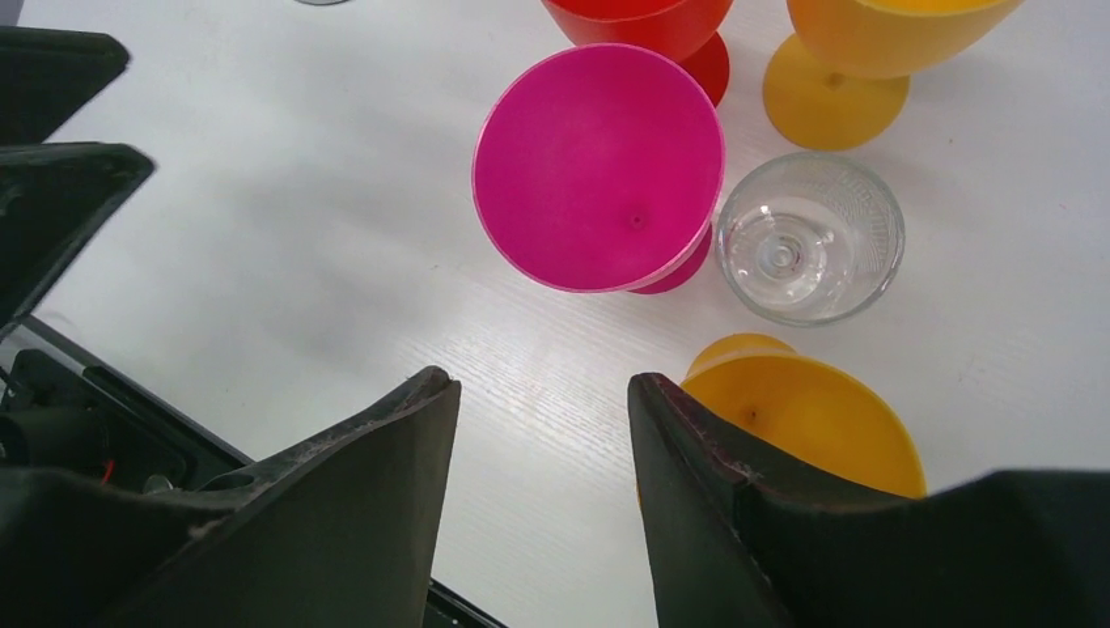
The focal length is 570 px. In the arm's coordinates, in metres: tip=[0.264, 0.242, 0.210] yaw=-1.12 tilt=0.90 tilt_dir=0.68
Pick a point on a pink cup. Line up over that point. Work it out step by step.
Pink cup: at (598, 156)
Going straight down, the gripper lands at: (640, 340)
Offset right in the picture ≈ -0.005 m
Offset up in the picture ≈ 0.084 m
Picture right, in the arm's axes = (cos(yaw), sin(yaw)) = (cos(-1.12), sin(-1.12)) = (0.436, -0.900)
Picture up, in the arm's axes = (-sin(yaw), cos(yaw)) = (0.900, 0.436)
Move = offset right × picture right + offset up × picture up = -0.005 × (0.436, -0.900) + 0.084 × (0.900, 0.436) = (0.073, 0.041) m
Target = tip + move = (0.264, 0.242) + (0.073, 0.041) = (0.337, 0.283) m
Distance to move = √(0.073² + 0.041²) = 0.084 m
Already lined up (within 0.02 m)? 0.084 ≥ 0.02, so no
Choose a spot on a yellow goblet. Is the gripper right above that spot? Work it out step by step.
Yellow goblet: at (861, 42)
Going straight down, the gripper lands at: (640, 340)
Offset right in the picture ≈ 0.091 m
Offset up in the picture ≈ 0.108 m
Picture right, in the arm's axes = (cos(yaw), sin(yaw)) = (cos(-1.12), sin(-1.12)) = (0.436, -0.900)
Picture up, in the arm's axes = (-sin(yaw), cos(yaw)) = (0.900, 0.436)
Move = offset right × picture right + offset up × picture up = 0.091 × (0.436, -0.900) + 0.108 × (0.900, 0.436) = (0.137, -0.035) m
Target = tip + move = (0.264, 0.242) + (0.137, -0.035) = (0.401, 0.207) m
Distance to move = √(0.137² + (-0.035)²) = 0.141 m
Lined up (within 0.02 m)? 0.141 ≥ 0.02, so no
